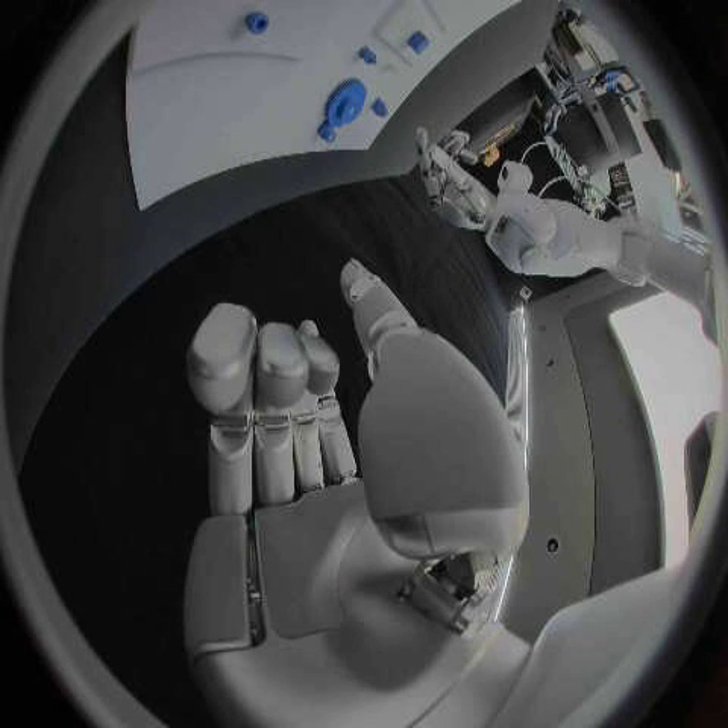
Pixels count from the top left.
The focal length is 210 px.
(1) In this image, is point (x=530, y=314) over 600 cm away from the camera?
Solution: No.
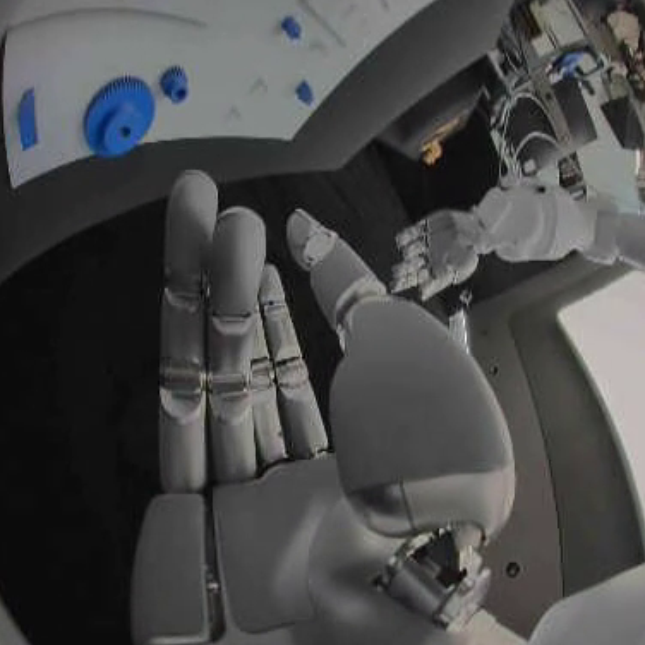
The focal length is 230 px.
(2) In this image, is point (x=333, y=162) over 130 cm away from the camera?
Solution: No.
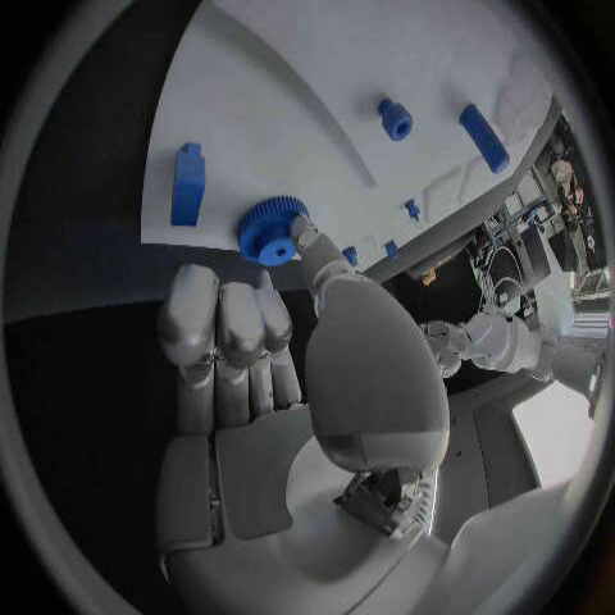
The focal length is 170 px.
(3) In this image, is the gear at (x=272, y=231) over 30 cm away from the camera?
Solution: No.
